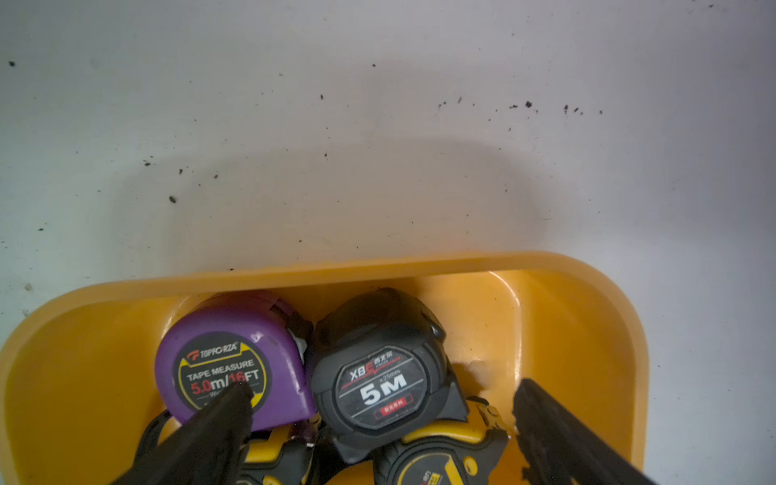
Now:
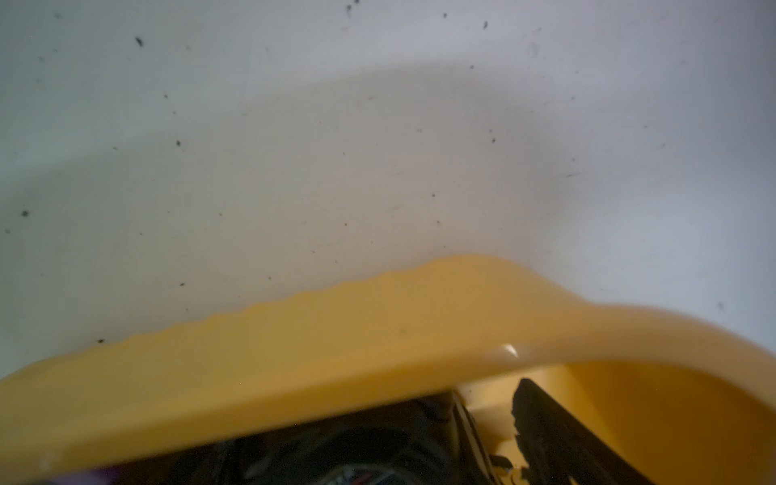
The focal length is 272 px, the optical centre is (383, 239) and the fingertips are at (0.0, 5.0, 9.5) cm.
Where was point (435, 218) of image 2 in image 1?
[466, 229]
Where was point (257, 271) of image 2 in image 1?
[350, 241]
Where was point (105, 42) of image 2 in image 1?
[302, 93]
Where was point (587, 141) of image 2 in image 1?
[558, 201]
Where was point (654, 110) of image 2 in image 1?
[598, 192]
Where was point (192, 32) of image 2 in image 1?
[352, 98]
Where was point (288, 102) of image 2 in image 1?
[394, 146]
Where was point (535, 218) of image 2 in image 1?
[525, 241]
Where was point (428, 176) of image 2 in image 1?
[465, 203]
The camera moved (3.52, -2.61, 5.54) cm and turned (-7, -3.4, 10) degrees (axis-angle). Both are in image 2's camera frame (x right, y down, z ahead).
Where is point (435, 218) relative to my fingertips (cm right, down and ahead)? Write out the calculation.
In image 1: (466, 229)
Lens distortion: small
With the camera's turn undone = (466, 229) rotated by (7, 3.4, -10) degrees = (479, 179)
Shift in x = 479 − 435 = 44 px
Pixels from centre = 479 − 383 = 96 px
Depth = (focal length × move right − pixels from centre × move ahead) / shift = (272 × 3.52 − 96 × 5.54) / 44 = (957.44 − 531.84) / 44 = 425.6 / 44 = 9.7 cm
Right of the camera = (x − centre x) × depth / focal length = (435 − 383) × 9.7 / 272 = 1.9 cm
Down from the camera = (y − centre y) × depth / focal length = (218 − 239) × 9.7 / 272 = -0.7 cm
Offset = (right, down, depth) − fingertips = (1.9, -0.7, 9.7) − (0.0, 5.0, 9.5) = (1.9, -5.7, 0.2) cm
Is that point where the fingertips would close? no
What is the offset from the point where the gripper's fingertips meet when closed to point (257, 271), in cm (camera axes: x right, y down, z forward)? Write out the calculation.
In image 1: (350, 241)
Lens distortion: small
With the camera's turn undone = (350, 241) rotated by (7, 3.4, -10) degrees = (364, 212)
Shift in x = 364 − 257 = 107 px
Pixels from centre = 364 − 383 = -19 px
Depth = (focal length × move right − pixels from centre × move ahead) / shift = (272 × 3.52 − (-19) × 5.54) / 107 = (957.44 − (-105.26)) / 107 = 1062.7 / 107 = 9.9 cm
Right of the camera = (x − centre x) × depth / focal length = (257 − 383) × 9.9 / 272 = -4.6 cm
Down from the camera = (y − centre y) × depth / focal length = (271 − 239) × 9.9 / 272 = 1.2 cm
Offset = (right, down, depth) − fingertips = (-4.6, 1.2, 9.9) − (0.0, 5.0, 9.5) = (-4.6, -3.8, 0.4) cm
Is that point where the fingertips would close? no
